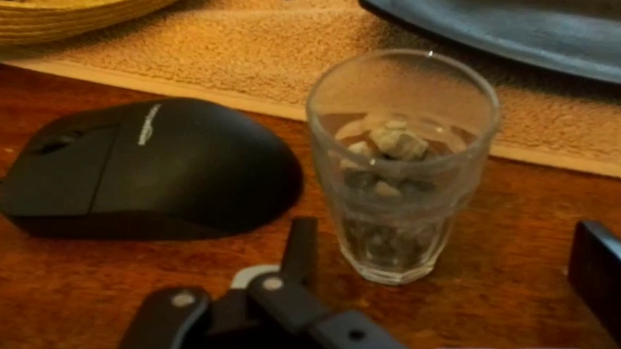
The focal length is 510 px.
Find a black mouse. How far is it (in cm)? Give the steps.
Position in the image: (158, 169)
Edges: (10, 168), (300, 168)
Apparent span = 300 - 10 = 290 px
Physical span ≈ 10.4 cm
Distance from the camera = focal length × physical span / apparent span = 510 × 10.4 / 290 = 18.3 cm
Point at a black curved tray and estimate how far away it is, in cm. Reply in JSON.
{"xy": [579, 24], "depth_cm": 26.1}
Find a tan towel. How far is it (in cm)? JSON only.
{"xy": [239, 46], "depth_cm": 26.3}
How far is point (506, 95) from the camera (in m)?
0.233
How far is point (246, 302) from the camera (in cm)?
11.4
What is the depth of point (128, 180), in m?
0.170
